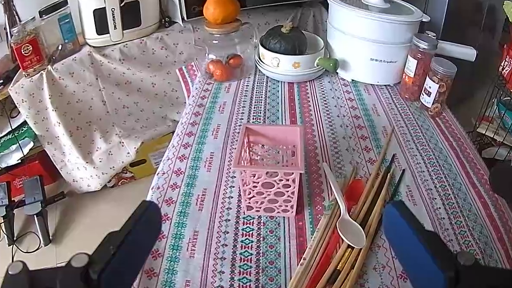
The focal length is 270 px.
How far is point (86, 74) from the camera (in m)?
0.566
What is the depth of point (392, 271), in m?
0.265
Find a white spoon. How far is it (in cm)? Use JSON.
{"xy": [351, 231], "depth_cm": 29.9}
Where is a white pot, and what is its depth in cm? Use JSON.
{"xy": [369, 33], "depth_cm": 49.0}
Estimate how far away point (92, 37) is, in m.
0.552
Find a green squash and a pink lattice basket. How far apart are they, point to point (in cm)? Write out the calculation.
Green squash: at (286, 39), depth ≈ 54.6 cm
Pink lattice basket: at (269, 153), depth ≈ 34.7 cm
Gap in the image plane ≈ 22.7 cm
Depth gap = 54.6 - 34.7 = 19.9 cm
Straight-line distance = sqrt(gap in the image plane^2 + depth gap^2) = sqrt(22.7^2 + 19.9^2) = 30.2 cm
